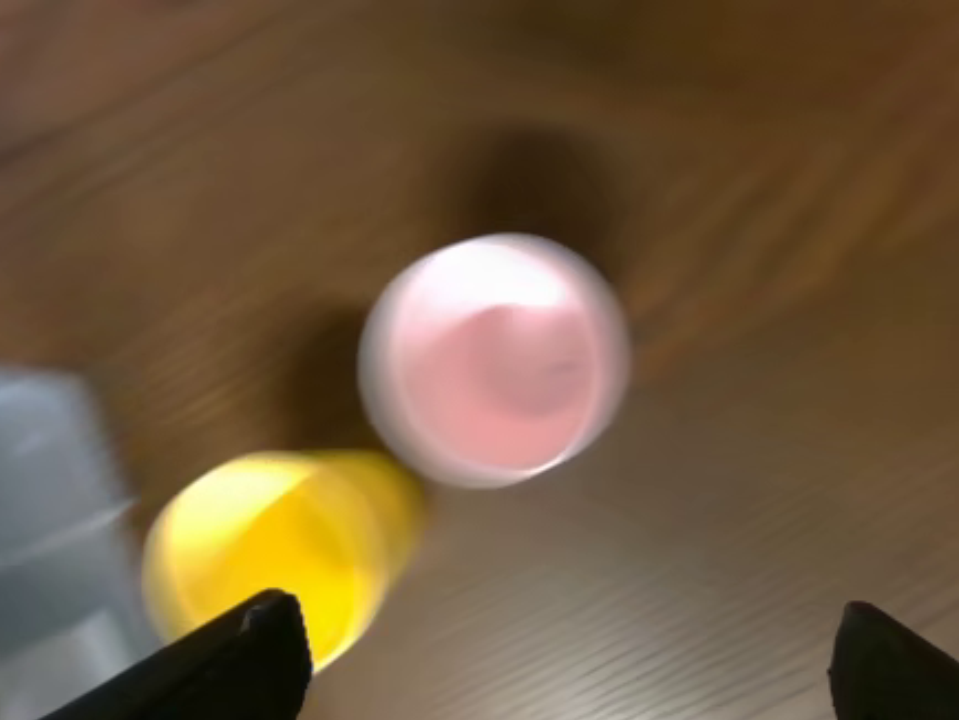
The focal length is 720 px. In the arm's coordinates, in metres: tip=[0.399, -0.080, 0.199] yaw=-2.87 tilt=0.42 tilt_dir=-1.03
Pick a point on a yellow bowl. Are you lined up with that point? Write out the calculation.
Yellow bowl: pixel (292, 522)
Spot straight below the gripper: (621, 467)
Error right in the image ~ -0.113 m
Error up in the image ~ -0.014 m
Image right, in the arm's axes = (cos(yaw), sin(yaw)) = (cos(-2.87), sin(-2.87)) = (-0.963, -0.268)
Image up, in the arm's axes = (-sin(yaw), cos(yaw)) = (0.268, -0.963)
Move = error right * image right + error up * image up = -0.113 * (-0.963, -0.268) + (-0.014) * (0.268, -0.963) = (0.105, 0.044) m
New position = tip + move = (0.399, -0.080) + (0.105, 0.044) = (0.504, -0.036) m
Length of the move = sqrt(0.105**2 + 0.044**2) = 0.114 m
Lined up (within 0.02 m)? 0.114 >= 0.02, so no
